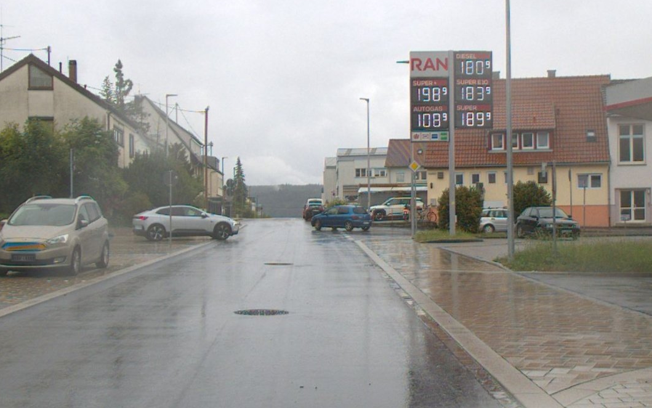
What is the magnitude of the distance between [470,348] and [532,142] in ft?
182

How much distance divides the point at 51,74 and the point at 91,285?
1660 inches

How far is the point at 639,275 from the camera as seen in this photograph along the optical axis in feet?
72.5

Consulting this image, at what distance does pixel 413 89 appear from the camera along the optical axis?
41.2m

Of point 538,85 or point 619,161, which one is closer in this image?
point 619,161

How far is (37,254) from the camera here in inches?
821

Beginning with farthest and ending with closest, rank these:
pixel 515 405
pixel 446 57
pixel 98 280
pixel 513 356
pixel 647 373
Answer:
pixel 446 57
pixel 98 280
pixel 513 356
pixel 647 373
pixel 515 405

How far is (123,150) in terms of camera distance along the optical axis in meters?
65.8

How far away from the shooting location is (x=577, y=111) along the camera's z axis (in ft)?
216

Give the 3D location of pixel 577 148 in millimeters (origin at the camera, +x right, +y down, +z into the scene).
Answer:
(16352, -3441, 64272)

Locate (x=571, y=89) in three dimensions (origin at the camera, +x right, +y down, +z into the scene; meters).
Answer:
(16.65, -7.45, 67.21)

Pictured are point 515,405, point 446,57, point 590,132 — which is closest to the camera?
point 515,405

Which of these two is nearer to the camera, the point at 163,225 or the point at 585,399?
the point at 585,399

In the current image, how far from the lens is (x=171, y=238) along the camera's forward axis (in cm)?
3699

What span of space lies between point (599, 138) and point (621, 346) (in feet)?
184

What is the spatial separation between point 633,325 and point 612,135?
53.6m

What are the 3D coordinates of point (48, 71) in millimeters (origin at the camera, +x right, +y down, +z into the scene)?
(-16238, -7418, 58546)

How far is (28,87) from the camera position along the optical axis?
192 feet

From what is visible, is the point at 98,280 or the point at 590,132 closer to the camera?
the point at 98,280

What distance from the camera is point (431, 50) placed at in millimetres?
41205

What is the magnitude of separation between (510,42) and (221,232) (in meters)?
23.4

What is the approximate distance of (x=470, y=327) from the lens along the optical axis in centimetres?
1277

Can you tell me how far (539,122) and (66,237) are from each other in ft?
158
